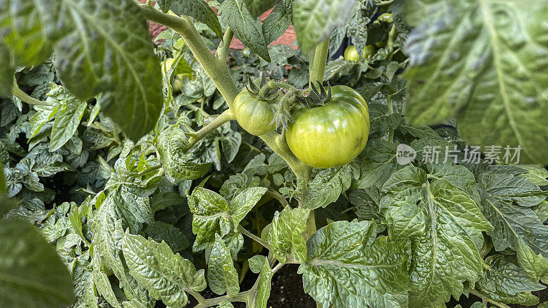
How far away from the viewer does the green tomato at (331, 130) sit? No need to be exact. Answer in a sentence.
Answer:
From the lens, the green tomato at (331, 130) is about 39 centimeters away.
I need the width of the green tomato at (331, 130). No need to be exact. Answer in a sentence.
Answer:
From the image, the width of the green tomato at (331, 130) is estimated at 7 centimeters.
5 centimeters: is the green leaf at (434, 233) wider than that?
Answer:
Yes
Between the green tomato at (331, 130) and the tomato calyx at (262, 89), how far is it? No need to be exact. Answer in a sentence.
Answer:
The straight-line distance between the tomato calyx at (262, 89) and the green tomato at (331, 130) is 7 centimeters.
